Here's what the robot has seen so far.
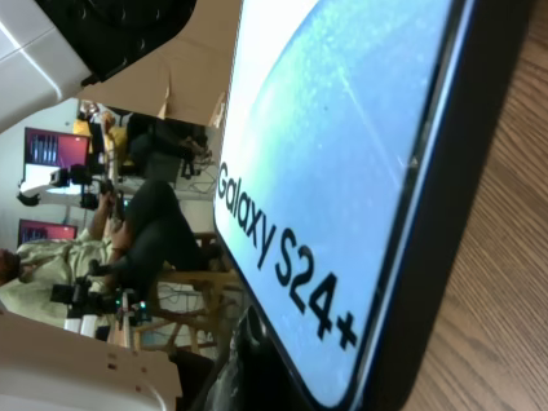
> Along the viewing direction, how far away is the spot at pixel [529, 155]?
25.9 cm.
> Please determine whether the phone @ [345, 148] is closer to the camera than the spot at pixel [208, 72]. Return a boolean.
True
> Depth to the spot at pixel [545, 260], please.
24.3 cm.
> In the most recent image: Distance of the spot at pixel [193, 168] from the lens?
292.7 cm.
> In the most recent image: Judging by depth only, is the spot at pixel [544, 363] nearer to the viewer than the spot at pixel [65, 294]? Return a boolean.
True
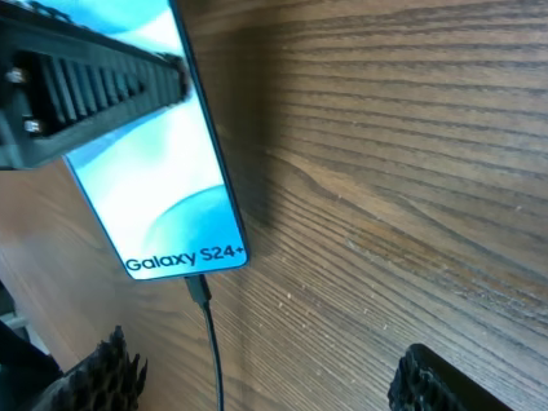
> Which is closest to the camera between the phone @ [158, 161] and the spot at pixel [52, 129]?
The spot at pixel [52, 129].
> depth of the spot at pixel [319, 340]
24.4 cm.
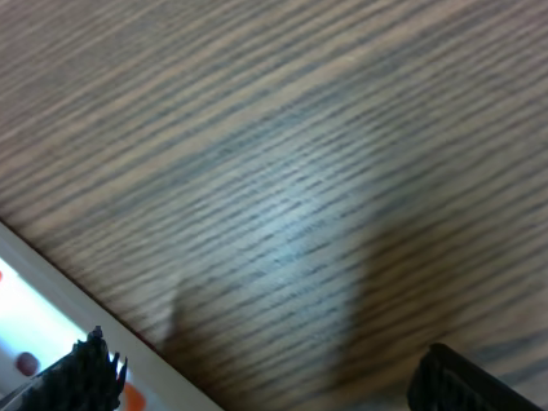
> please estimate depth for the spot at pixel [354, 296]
12.2 cm.
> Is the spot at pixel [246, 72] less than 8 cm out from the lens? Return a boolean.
False
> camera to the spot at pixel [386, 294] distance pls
12.0 cm.
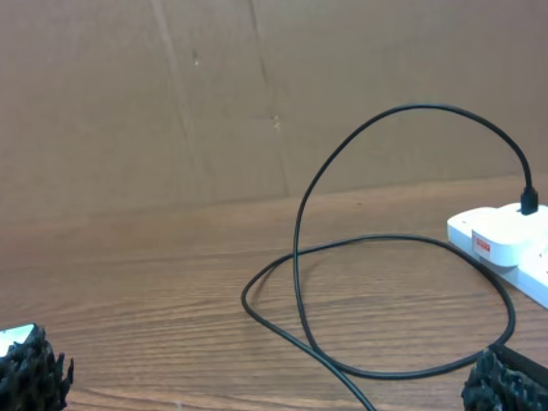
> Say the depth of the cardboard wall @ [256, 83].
60.7 cm.
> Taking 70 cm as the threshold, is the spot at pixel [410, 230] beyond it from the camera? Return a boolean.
False
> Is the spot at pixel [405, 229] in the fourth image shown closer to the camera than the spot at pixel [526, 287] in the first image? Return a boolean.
False
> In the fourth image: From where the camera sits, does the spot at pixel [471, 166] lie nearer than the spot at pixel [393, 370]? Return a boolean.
False
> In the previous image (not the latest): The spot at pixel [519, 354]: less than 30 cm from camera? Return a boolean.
True
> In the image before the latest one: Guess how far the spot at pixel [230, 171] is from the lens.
13.3 cm.
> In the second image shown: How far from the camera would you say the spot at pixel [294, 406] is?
26.7 cm.
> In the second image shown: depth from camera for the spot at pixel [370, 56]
19.5 cm.
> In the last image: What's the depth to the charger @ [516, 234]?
35.1 cm.
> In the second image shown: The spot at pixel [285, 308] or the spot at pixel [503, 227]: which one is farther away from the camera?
The spot at pixel [285, 308].
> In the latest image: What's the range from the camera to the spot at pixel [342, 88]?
58.1 cm.
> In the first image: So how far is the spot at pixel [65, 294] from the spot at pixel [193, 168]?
153.8 cm.
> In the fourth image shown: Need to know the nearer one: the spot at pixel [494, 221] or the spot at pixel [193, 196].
The spot at pixel [494, 221].
